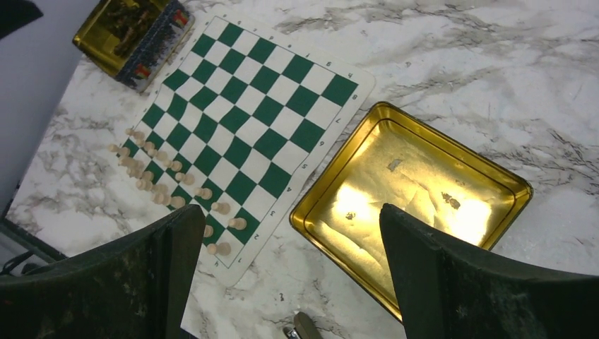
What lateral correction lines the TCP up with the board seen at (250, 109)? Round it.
7cm to the left
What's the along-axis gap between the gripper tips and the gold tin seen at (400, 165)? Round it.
15cm
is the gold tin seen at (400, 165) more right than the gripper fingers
Yes
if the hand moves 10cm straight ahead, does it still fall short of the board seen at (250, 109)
Yes
